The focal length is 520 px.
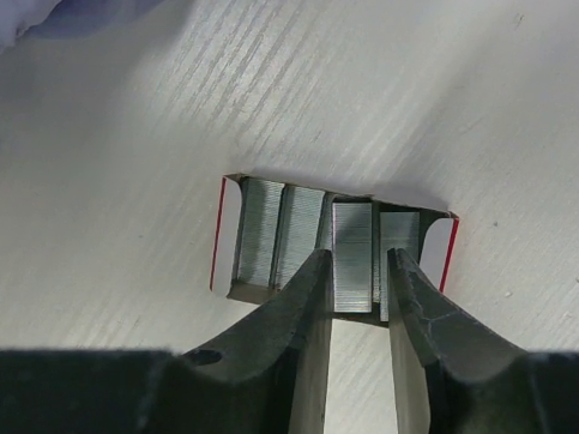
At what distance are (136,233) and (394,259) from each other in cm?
9.3

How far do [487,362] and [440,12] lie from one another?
11.3 cm

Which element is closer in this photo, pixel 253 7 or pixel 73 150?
pixel 253 7

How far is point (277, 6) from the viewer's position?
0.506 feet

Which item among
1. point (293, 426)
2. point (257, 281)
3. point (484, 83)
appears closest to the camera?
point (293, 426)

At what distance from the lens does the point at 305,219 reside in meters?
0.164

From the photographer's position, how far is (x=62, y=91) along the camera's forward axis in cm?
17.2

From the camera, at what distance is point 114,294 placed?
0.188 metres

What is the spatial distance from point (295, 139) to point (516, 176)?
71 mm

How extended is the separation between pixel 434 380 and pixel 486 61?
12.2cm

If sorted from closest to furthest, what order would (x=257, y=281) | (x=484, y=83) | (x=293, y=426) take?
(x=293, y=426) → (x=484, y=83) → (x=257, y=281)

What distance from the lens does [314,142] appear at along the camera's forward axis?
0.535 ft

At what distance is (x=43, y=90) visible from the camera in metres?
0.173

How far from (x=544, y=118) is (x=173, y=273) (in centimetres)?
13.1

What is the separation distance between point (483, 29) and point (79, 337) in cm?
17.0

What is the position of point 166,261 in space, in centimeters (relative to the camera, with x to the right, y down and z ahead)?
(-4.0, 1.5, 18.2)

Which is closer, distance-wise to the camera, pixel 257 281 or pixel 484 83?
pixel 484 83

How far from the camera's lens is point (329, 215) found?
163 mm

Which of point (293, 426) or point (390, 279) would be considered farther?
point (390, 279)

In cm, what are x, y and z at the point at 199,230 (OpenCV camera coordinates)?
(-2.9, 0.4, 17.7)

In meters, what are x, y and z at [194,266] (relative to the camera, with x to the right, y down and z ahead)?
(-0.031, 0.017, 0.181)

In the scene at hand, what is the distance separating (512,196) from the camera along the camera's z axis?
15.7 cm

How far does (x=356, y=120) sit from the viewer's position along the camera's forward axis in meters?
0.159
